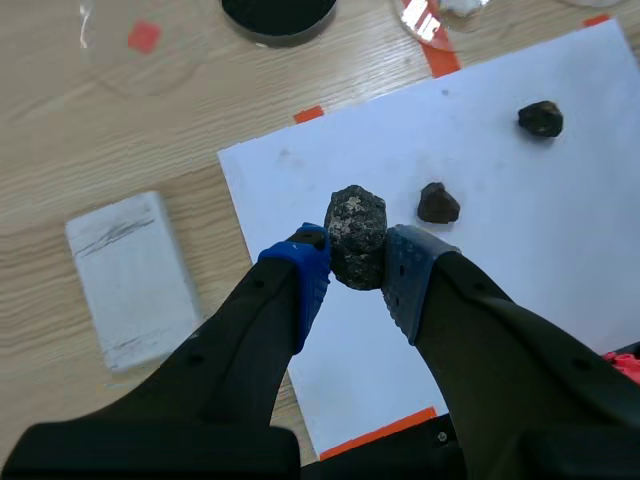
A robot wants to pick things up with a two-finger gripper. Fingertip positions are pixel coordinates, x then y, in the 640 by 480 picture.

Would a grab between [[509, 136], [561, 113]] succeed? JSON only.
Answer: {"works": true}

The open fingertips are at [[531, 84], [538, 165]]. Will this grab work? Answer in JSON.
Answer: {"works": true}

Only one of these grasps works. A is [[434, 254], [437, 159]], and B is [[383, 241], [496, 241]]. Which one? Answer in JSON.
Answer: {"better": "A", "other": "misses"}

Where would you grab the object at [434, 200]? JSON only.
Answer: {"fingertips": [[411, 177], [464, 235]]}

